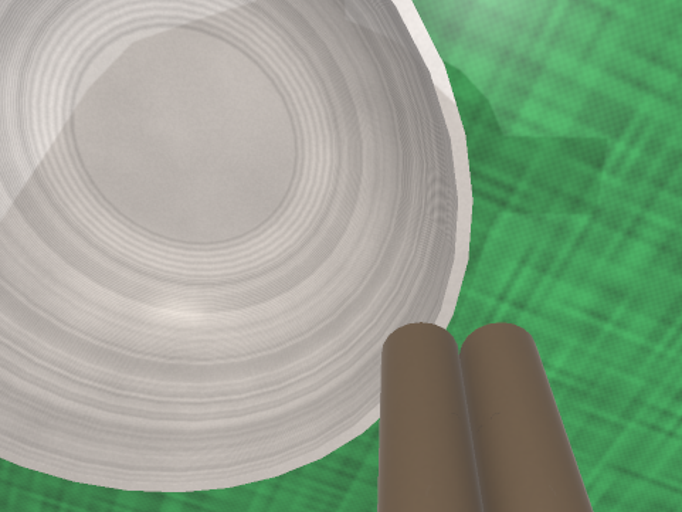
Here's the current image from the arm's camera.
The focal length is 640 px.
For a straight-on approach to the spot at pixel x=172, y=91, what lateral and vertical repositioning does the gripper need first? Round it. That's 7cm to the left and 2cm up.
Which way to the bowl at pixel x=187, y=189 from the tool tip, left or right? Left for the bowl.
In gripper-forward terms, how far away is the bowl from the tips? Round it. The bowl is 10cm ahead.
What is the forward (approach-axis) distance from the jaw tips to the spot at pixel x=172, y=91? Round it. Roughly 10cm.
